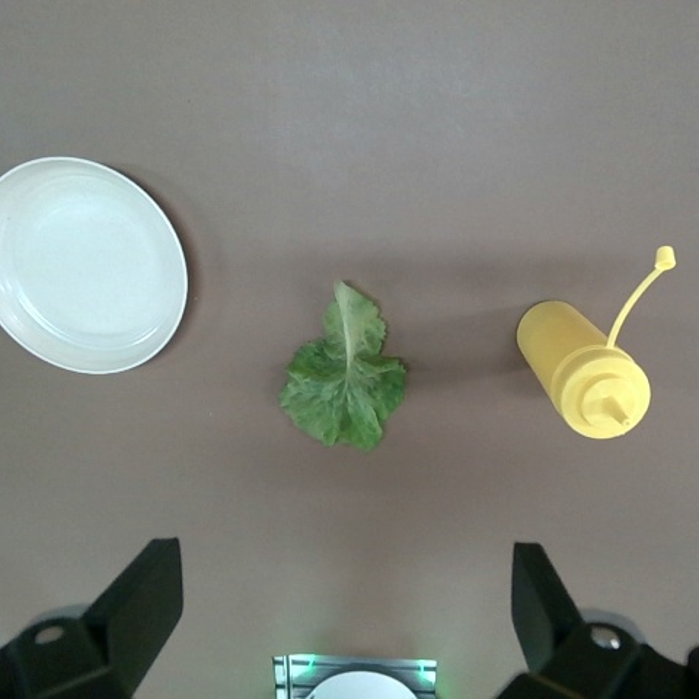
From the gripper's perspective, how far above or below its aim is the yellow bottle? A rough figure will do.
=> Up 1 centimetre.
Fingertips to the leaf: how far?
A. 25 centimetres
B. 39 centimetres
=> B. 39 centimetres
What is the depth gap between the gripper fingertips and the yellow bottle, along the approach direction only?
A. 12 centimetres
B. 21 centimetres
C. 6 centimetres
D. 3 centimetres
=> B. 21 centimetres
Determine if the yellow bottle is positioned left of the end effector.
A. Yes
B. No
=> B. No
